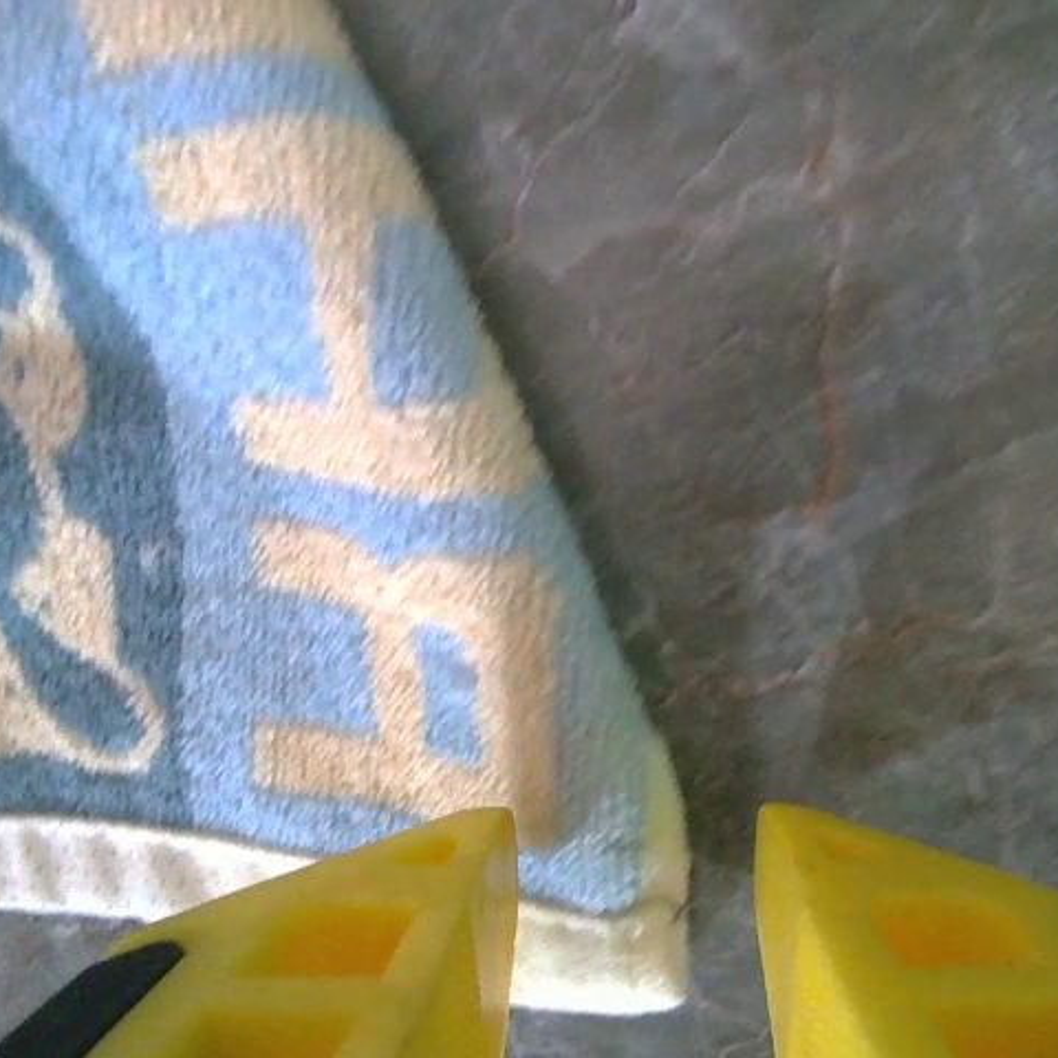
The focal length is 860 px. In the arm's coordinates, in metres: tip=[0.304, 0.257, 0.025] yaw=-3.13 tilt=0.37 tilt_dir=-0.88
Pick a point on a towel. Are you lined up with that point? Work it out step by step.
Towel: pixel (263, 616)
Spot straight below the gripper: (639, 838)
Gap right in the picture ≈ -0.046 m
Gap up in the picture ≈ 0.023 m
Picture right, in the arm's axes = (cos(yaw), sin(yaw)) = (cos(-3.13), sin(-3.13)) = (-1.000, -0.012)
Picture up, in the arm's axes = (-sin(yaw), cos(yaw)) = (0.012, -1.000)
Move = gap right × picture right + gap up × picture up = -0.046 × (-1.000, -0.012) + 0.023 × (0.012, -1.000) = (0.046, -0.022) m
Target = tip + move = (0.304, 0.257) + (0.046, -0.022) = (0.350, 0.235) m
Length of the move = √(0.046² + (-0.022)²) = 0.051 m
Lined up (within 0.02 m)? 0.051 ≥ 0.02, so no
